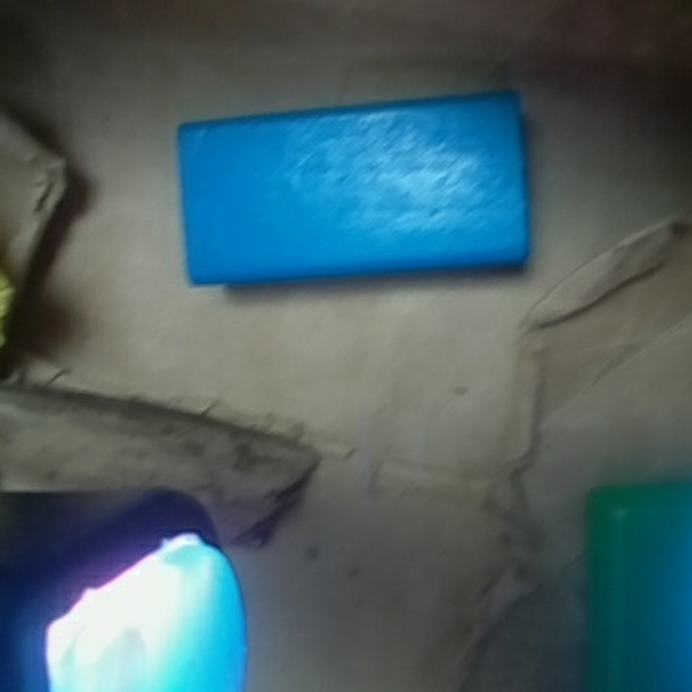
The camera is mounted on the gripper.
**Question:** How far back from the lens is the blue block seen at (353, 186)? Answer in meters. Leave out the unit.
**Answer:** 0.110

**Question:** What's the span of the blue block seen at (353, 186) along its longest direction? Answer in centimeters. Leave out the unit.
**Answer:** 6.1

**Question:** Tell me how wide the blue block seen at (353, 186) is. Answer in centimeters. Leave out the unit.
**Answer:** 2.9

